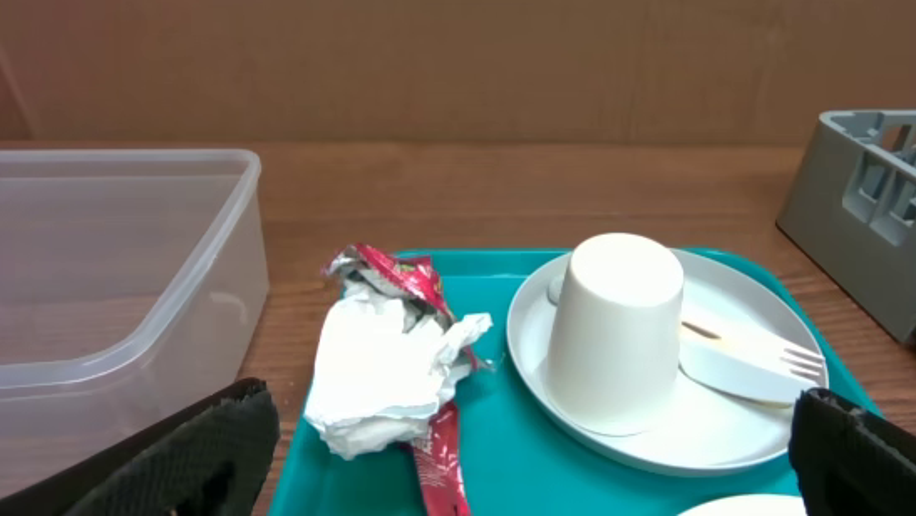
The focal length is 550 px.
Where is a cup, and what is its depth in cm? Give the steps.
Location: (613, 339)
Edge pixels: (601, 433), (632, 235)
Span in the image = √((632 − 601)² + (433 − 235)²) = 200 px
True span ≈ 10.2 cm
Depth = focal length × true span ÷ span in the image = 550 × 10.2 ÷ 200 = 28.1 cm
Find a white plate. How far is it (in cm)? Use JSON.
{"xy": [719, 434], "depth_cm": 28.2}
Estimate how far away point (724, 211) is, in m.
0.510
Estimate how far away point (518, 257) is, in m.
0.400
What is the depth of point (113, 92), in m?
0.553
